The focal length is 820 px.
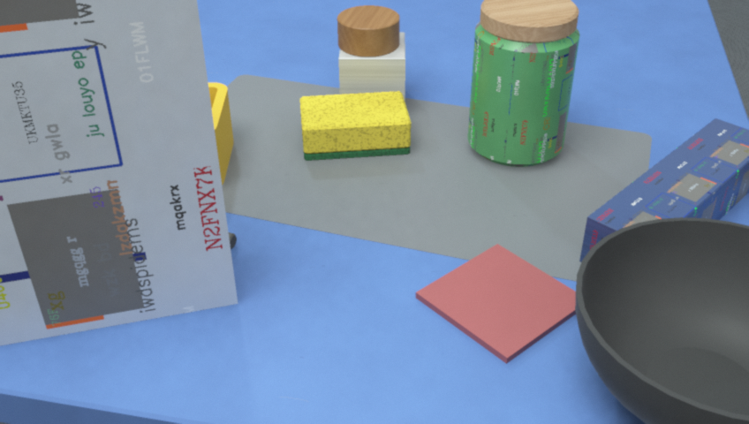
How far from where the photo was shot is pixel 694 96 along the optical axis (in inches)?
29.19

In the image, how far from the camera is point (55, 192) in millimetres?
437

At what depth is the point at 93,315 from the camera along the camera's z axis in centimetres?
48.9

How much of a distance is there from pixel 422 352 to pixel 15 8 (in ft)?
0.923

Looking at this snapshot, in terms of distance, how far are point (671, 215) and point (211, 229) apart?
0.290 metres

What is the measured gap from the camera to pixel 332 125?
0.639 m

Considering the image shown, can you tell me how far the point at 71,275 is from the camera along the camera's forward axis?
1.539ft

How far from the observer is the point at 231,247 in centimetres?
55.7

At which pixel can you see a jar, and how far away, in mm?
[522, 79], 595 mm

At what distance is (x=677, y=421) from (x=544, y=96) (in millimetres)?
293

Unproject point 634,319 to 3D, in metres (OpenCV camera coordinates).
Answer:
(0.153, 0.063, 0.479)

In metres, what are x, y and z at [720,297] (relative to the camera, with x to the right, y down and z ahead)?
(0.205, 0.051, 0.483)

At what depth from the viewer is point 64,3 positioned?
1.260 feet

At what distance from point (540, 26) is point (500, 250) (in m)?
0.162

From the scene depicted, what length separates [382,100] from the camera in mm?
673

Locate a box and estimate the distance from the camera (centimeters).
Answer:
(681, 184), 55.4 centimeters

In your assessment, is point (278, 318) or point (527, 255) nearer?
point (278, 318)

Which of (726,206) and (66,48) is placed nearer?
(66,48)

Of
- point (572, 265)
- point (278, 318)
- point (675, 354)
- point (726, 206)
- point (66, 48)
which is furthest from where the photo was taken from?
point (726, 206)
